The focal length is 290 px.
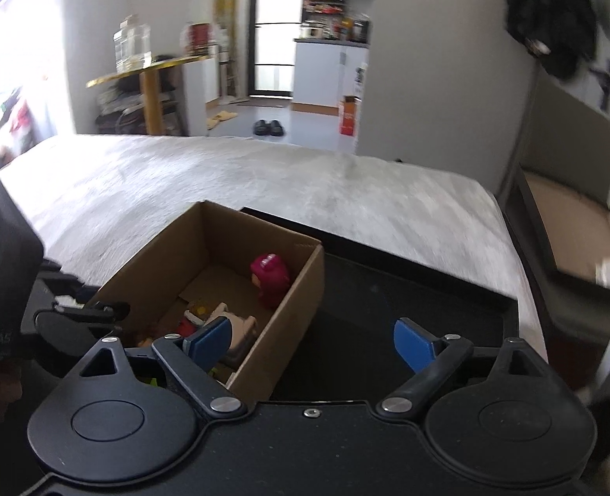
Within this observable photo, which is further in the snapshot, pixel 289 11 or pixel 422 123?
pixel 289 11

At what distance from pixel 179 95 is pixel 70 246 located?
53.89 inches

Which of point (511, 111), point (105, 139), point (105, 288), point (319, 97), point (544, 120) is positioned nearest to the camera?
point (105, 288)

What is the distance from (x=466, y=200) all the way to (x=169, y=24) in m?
1.738

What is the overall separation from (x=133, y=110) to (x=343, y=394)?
149.7cm

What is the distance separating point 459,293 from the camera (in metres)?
0.298

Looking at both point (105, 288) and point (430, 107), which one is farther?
point (430, 107)

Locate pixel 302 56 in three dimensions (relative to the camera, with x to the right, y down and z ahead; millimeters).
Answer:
(-31, -1577, 2035)

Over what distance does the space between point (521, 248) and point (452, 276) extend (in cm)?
28.5

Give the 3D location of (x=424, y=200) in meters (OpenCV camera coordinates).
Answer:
(0.209, -0.084, 0.477)

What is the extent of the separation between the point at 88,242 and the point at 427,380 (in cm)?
46.2

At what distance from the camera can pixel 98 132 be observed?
3.901 ft

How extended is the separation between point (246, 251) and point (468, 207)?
1.313 ft

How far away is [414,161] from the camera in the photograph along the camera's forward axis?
135.9 cm

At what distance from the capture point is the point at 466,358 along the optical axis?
0.242 feet

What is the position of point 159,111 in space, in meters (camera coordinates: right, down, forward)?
(-0.560, -0.520, 0.930)

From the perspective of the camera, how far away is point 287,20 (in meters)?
2.157

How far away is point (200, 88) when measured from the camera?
4.925 ft

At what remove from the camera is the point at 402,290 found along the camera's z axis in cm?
31.2

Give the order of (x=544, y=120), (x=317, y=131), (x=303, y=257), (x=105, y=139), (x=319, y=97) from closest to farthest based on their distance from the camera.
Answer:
(x=303, y=257), (x=544, y=120), (x=105, y=139), (x=317, y=131), (x=319, y=97)

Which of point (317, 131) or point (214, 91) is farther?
point (214, 91)

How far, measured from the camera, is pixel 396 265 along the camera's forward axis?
0.319 m

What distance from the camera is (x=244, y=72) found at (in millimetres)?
2545
